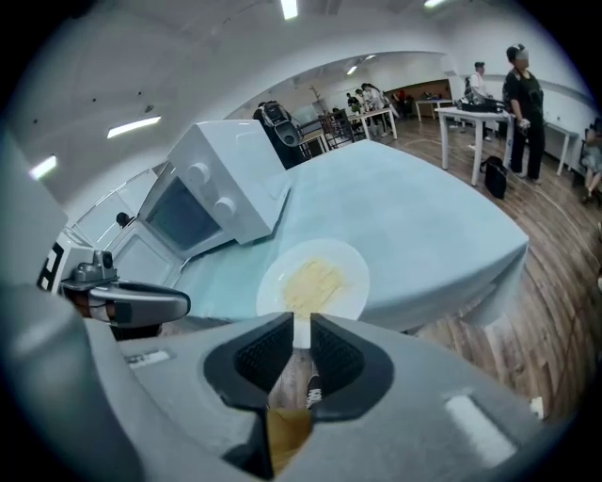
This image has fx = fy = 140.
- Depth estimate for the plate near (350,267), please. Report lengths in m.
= 0.168
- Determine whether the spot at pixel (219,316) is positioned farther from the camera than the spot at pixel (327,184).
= No
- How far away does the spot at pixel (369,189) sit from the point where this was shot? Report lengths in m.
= 0.280
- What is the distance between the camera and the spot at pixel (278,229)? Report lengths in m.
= 0.323
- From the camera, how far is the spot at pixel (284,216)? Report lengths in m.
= 0.356
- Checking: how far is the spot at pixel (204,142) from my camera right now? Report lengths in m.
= 0.164
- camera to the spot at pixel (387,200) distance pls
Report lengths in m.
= 0.232
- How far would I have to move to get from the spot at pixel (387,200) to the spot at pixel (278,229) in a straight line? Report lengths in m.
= 0.233
